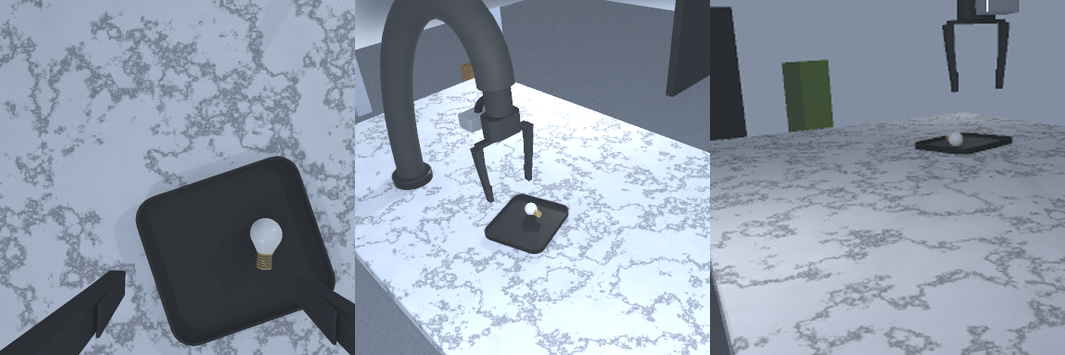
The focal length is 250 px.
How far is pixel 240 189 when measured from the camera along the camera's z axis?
20.7cm

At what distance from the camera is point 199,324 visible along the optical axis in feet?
0.678

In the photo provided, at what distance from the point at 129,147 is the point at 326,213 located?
0.579 ft

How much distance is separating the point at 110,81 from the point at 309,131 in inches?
6.94

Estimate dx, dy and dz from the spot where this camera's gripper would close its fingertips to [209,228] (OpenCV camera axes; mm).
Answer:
(12, -8, 91)

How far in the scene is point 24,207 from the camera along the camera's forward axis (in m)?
0.219

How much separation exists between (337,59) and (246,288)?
211 mm

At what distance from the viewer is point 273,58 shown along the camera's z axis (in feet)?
0.693

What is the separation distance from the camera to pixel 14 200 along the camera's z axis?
8.66 inches

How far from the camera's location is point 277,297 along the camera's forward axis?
20.4cm

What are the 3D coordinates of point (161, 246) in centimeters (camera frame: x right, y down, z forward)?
(-1.4, 5.8, 21.0)

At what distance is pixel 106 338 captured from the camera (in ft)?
0.701

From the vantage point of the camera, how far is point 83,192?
0.217m

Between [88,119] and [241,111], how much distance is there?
0.131 metres

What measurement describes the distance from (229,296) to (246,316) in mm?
21

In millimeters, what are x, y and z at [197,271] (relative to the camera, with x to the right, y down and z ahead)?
(17, 78, 208)

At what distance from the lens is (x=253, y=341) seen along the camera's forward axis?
20.7 centimetres

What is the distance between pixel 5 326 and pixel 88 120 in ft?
0.607

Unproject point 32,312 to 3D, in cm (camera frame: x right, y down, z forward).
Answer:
(-12.1, 11.2, 21.7)
